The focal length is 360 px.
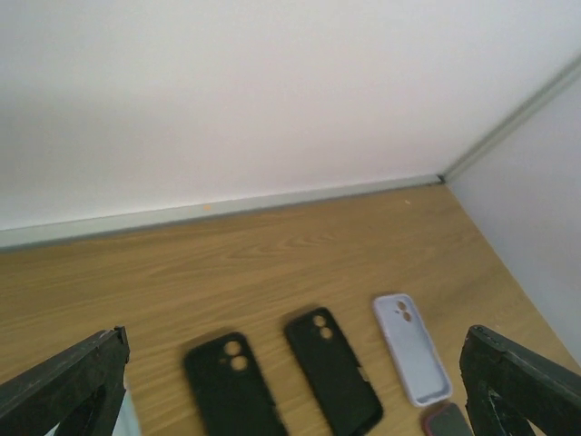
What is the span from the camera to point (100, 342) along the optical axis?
0.084 m

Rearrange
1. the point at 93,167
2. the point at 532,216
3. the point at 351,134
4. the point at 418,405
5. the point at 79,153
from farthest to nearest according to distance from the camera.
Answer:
the point at 532,216
the point at 351,134
the point at 418,405
the point at 93,167
the point at 79,153

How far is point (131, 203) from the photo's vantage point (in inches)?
17.17

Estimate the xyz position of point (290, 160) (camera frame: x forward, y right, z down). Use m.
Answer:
(0.517, 0.001, -0.089)

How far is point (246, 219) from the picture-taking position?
0.514 metres

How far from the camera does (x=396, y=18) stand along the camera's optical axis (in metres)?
0.369

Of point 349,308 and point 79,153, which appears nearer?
point 79,153

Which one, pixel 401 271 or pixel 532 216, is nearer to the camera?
pixel 401 271

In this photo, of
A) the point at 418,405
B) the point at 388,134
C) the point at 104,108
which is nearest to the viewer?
the point at 104,108

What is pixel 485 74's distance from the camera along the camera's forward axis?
1.826ft

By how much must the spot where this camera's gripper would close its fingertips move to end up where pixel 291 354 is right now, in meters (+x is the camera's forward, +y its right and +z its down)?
(0.333, 0.002, 0.126)

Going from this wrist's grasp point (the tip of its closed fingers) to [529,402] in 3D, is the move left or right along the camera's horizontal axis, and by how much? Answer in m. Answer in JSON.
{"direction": "right", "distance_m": 0.045}

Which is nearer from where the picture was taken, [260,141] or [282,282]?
[260,141]

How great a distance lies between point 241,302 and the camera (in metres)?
0.437

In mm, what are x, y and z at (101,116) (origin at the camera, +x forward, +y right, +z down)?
(312, -166, -93)

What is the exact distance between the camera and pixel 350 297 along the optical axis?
1.704 ft

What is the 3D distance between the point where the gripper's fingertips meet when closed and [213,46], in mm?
284

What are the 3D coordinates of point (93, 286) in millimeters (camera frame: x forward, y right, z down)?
(372, -205, 68)

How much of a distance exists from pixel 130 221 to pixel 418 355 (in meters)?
0.435

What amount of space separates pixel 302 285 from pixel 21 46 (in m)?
0.383

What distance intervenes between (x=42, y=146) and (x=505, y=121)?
83.3 cm

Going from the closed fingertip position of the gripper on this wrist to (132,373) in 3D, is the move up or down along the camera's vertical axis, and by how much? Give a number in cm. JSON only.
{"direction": "down", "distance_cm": 11.3}

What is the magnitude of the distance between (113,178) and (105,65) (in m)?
0.141

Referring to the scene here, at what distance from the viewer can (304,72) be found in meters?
0.377

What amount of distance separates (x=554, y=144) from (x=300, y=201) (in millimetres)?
543

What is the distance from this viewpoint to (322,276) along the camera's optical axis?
51.8 cm

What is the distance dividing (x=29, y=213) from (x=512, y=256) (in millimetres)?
900
